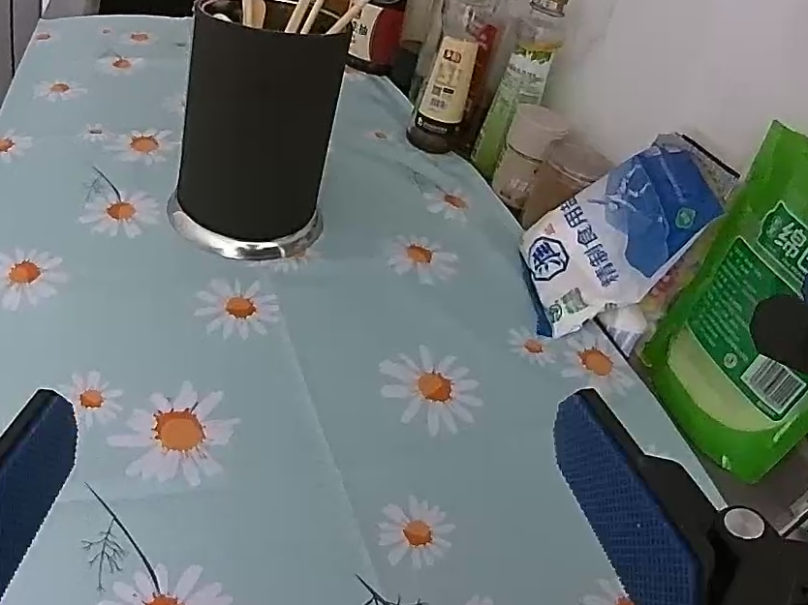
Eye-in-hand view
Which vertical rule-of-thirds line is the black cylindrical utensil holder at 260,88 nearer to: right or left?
left

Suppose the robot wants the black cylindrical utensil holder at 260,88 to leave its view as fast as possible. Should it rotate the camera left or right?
right

